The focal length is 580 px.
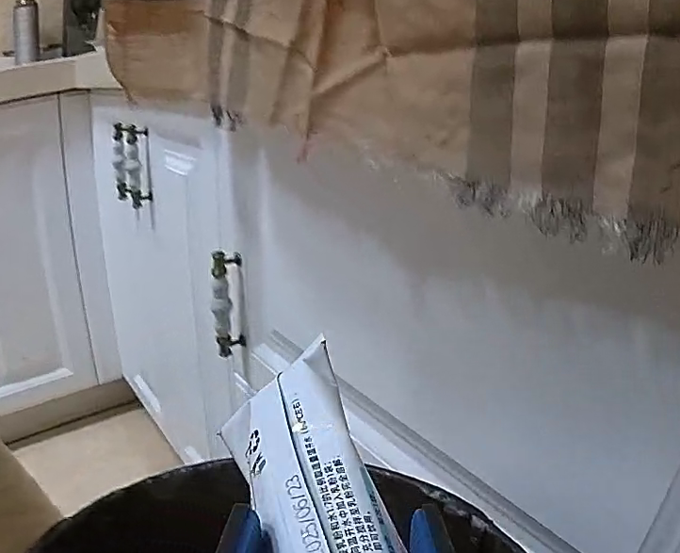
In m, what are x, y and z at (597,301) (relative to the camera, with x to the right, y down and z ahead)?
(0.129, 0.009, 0.271)

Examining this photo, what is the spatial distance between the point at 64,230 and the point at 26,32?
627mm

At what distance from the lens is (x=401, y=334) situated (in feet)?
1.330

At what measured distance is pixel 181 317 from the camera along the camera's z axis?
2.565 feet

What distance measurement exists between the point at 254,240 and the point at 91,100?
2.130ft

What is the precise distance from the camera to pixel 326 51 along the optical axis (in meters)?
0.306

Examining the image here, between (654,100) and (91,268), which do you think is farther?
(91,268)

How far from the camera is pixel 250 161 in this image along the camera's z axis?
0.531 meters

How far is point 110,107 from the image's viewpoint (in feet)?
2.860

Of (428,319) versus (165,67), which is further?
(165,67)

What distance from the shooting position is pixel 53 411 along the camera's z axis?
115.8 cm

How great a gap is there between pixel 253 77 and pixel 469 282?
19.9 cm

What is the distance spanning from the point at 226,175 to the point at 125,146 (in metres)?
0.291

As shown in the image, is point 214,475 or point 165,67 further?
point 165,67

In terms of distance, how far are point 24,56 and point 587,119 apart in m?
1.468

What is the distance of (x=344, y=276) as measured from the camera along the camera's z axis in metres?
0.447

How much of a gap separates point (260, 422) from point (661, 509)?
236 mm

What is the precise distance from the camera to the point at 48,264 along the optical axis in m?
1.050

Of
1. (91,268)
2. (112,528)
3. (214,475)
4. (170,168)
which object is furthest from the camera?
(91,268)

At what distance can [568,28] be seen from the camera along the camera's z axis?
203 millimetres

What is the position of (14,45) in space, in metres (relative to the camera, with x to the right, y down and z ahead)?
(-0.819, -0.631, 1.246)

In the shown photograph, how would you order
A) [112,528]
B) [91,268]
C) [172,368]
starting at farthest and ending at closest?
[91,268]
[172,368]
[112,528]

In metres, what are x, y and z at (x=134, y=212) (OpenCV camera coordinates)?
(-0.318, -0.108, 0.866)
